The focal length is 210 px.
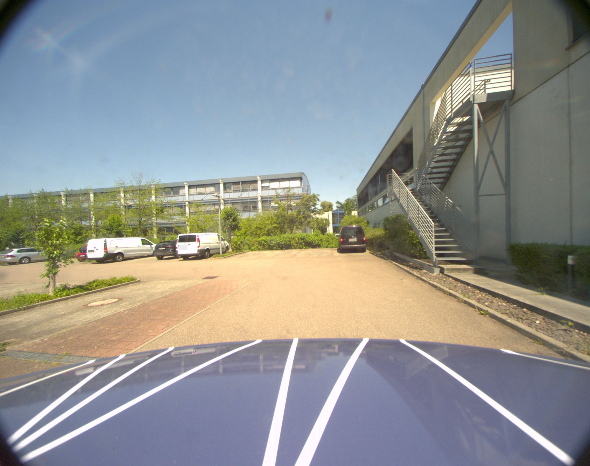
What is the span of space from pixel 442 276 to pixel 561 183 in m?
3.31

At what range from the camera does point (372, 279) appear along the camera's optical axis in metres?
7.34

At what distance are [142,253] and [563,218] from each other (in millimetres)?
23706

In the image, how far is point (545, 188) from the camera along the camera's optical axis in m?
5.19

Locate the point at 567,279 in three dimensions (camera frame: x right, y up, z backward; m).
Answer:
(5.00, -0.82, -3.82)

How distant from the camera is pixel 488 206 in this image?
23.2 ft

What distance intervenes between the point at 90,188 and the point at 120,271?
28.3 metres

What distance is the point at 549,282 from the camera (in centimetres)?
401

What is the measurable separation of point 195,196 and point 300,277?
30234 millimetres

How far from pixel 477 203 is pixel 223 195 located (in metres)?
30.0

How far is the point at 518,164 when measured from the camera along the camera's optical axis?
19.4 ft

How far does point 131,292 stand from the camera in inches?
284

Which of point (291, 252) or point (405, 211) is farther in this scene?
point (291, 252)

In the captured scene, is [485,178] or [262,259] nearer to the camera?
[485,178]

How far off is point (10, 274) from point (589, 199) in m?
25.7

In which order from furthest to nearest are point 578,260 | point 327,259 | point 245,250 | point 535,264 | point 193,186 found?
point 193,186, point 245,250, point 327,259, point 535,264, point 578,260

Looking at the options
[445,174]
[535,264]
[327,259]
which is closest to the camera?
[535,264]

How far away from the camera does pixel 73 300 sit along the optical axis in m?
6.03

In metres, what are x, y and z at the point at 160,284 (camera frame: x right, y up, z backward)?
(-5.43, -1.96, -8.27)

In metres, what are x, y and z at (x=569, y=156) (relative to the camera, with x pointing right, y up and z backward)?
(6.12, 1.77, -4.64)

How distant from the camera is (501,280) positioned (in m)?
5.54

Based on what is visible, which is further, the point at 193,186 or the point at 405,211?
the point at 193,186

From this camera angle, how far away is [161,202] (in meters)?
26.9
